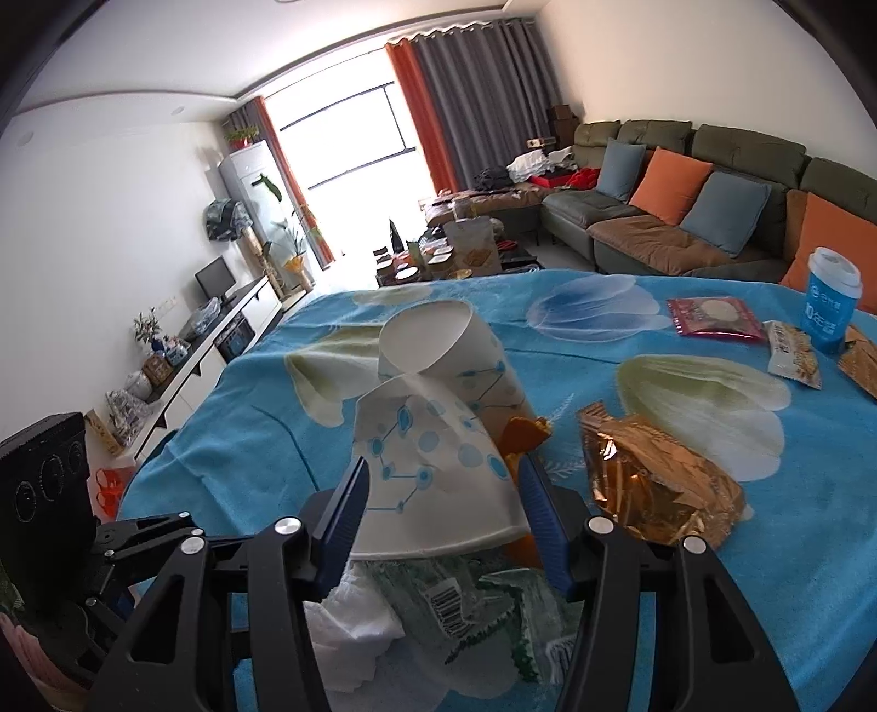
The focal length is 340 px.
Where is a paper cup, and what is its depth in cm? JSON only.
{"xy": [443, 342], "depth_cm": 15.6}
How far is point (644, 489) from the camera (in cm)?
12.2
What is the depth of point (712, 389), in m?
0.166
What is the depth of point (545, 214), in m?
2.074
